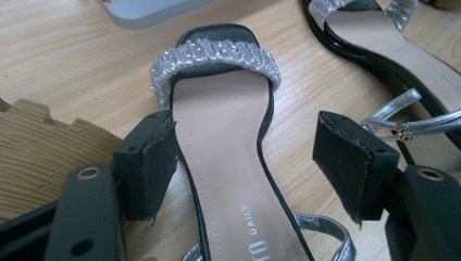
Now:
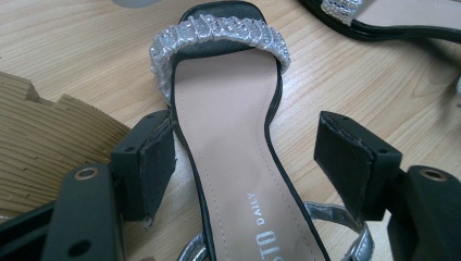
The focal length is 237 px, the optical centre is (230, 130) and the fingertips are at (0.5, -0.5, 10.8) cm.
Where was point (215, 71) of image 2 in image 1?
[211, 90]
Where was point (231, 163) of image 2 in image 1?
[226, 177]
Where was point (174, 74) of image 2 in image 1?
[172, 93]
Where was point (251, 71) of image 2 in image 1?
[245, 90]
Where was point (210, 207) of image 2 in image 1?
[206, 219]
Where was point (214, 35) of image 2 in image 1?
[210, 58]
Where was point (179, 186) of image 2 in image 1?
[177, 199]
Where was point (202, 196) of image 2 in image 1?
[199, 208]
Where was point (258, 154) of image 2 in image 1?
[250, 169]
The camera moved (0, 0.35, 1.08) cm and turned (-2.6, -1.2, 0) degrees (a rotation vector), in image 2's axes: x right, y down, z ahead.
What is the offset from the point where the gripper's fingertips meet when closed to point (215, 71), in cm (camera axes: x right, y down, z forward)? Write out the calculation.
Same point in image 1: (211, 90)
Lens distortion: small
Without the rotation = (211, 90) rotated by (2.6, 1.2, 0) degrees = (216, 79)
Shift in y = 79 − 71 = 8 px, too small to triangulate
Estimated depth ≈ 17.3 cm
Right of the camera = (x − centre x) × depth ÷ focal length = (215 − 230) × 17.3 ÷ 237 = -1.1 cm
Down from the camera = (y − centre y) × depth ÷ focal length = (71 − 130) × 17.3 ÷ 237 = -4.3 cm
From the fingertips = (right, down, depth) − fingertips = (-1.1, -4.3, 17.3) − (0.5, -0.5, 10.8) = (-1.6, -3.8, 6.5) cm
Between the fingers? no
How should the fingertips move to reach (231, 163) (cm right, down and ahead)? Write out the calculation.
Same point in image 1: (226, 177)
Lens distortion: small
Without the rotation = (226, 177) rotated by (2.6, 1.2, 0) degrees = (231, 166)
Shift in y = 166 − 163 = 3 px, too small to triangulate
Estimated depth ≈ 13.0 cm
Right of the camera = (x − centre x) × depth ÷ focal length = (231 − 230) × 13.0 ÷ 237 = 0.1 cm
Down from the camera = (y − centre y) × depth ÷ focal length = (163 − 130) × 13.0 ÷ 237 = 1.8 cm
From the fingertips = (right, down, depth) − fingertips = (0.1, 1.8, 13.0) − (0.5, -0.5, 10.8) = (-0.4, 2.3, 2.2) cm
Between the fingers? no
